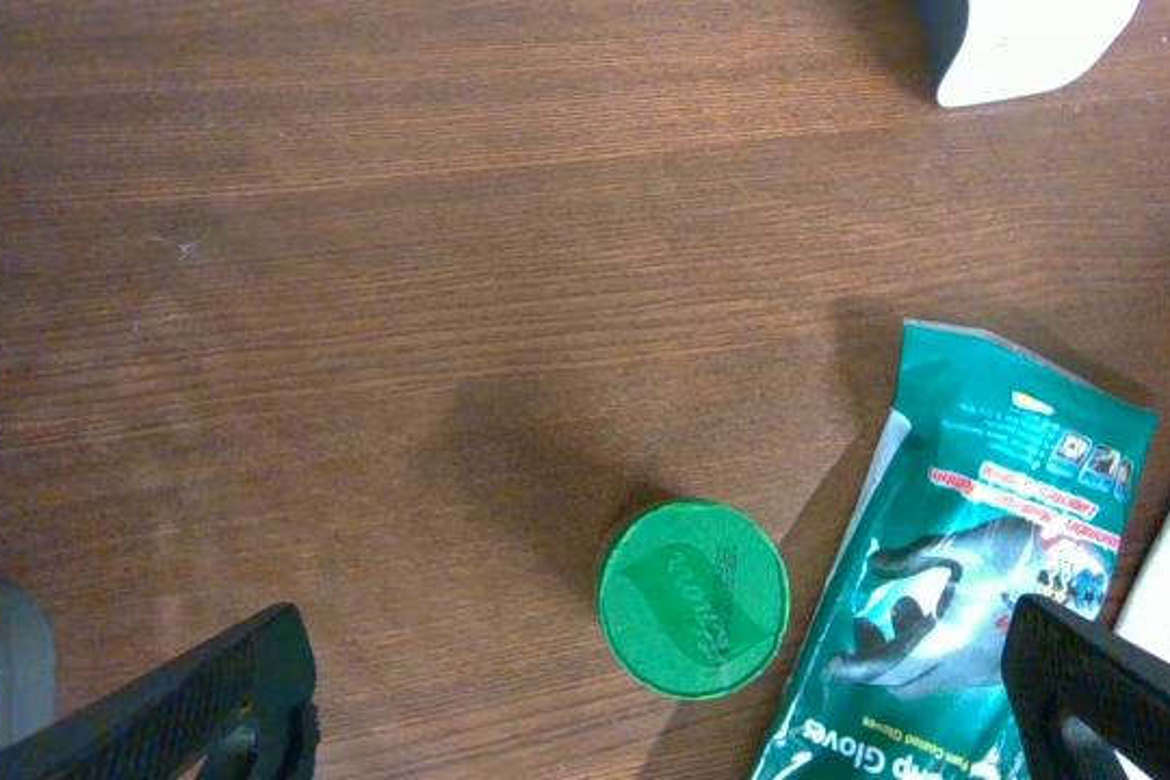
The estimated width of the green-lidded jar at x=694, y=601 is 0.067 m.
